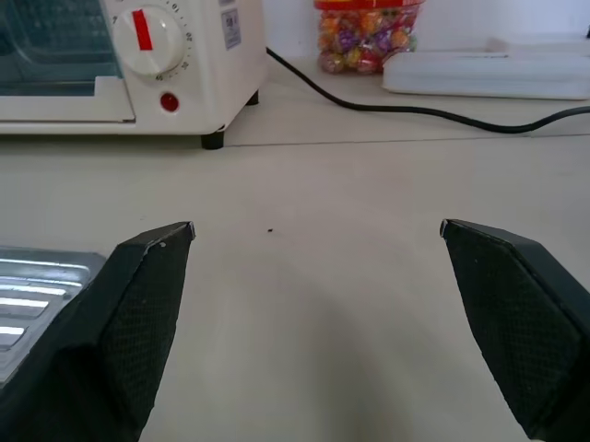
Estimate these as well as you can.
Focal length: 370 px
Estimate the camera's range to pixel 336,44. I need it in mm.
~452mm
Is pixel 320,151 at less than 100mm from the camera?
no
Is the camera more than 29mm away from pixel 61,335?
yes
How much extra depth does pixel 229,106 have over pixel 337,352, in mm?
~136mm
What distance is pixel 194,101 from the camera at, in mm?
~236mm
